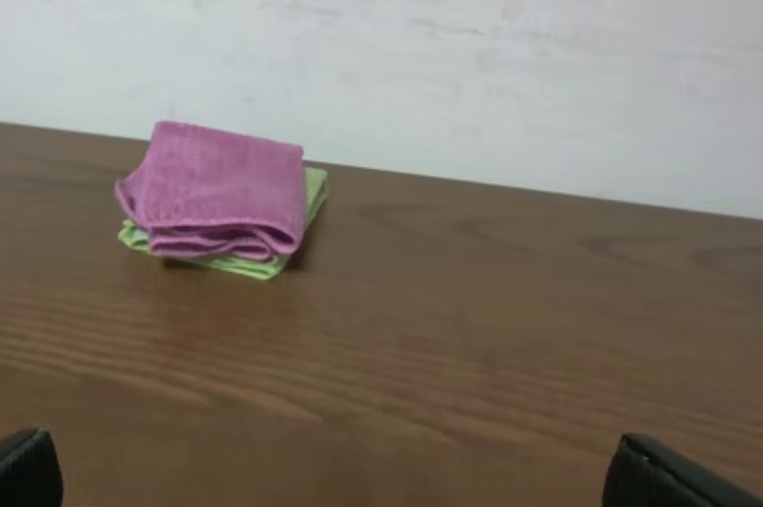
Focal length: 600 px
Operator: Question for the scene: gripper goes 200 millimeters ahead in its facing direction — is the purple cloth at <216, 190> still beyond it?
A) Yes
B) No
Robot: A) Yes
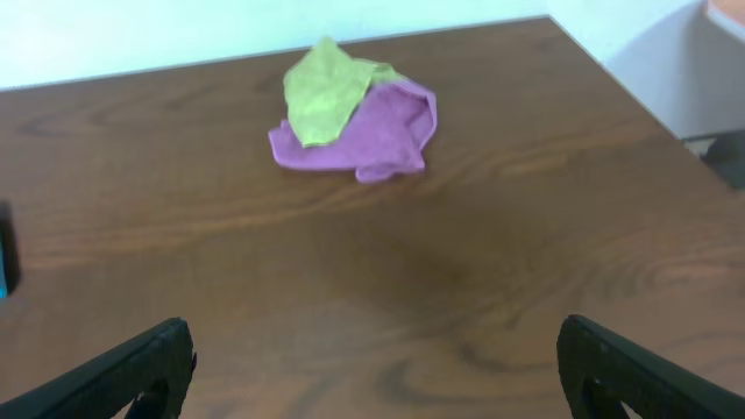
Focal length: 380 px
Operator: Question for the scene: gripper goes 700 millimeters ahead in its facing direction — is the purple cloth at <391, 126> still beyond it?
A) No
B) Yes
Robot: A) No
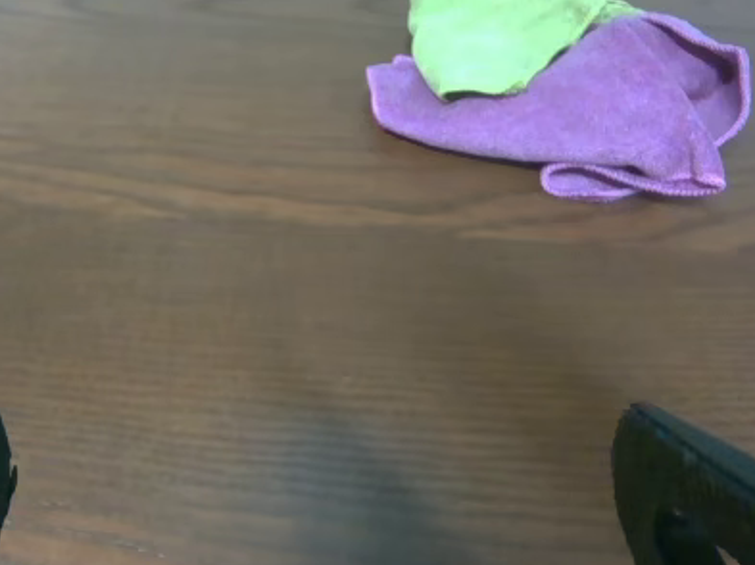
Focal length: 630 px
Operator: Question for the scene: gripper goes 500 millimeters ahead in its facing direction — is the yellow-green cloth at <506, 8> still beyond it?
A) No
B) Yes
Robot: A) No
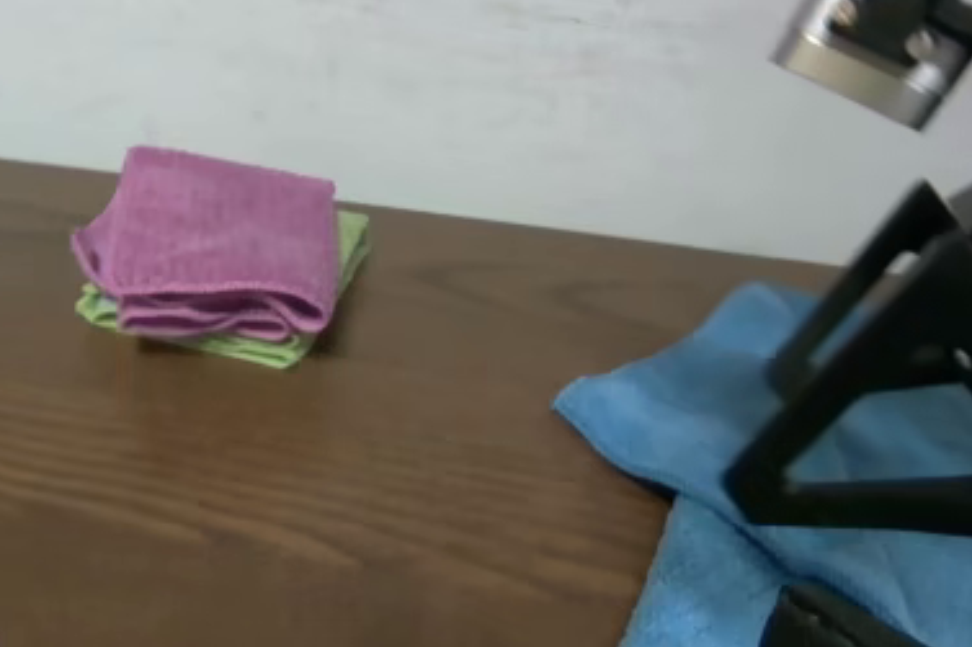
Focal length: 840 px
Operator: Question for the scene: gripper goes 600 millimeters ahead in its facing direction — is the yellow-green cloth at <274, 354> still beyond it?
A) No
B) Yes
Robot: A) No
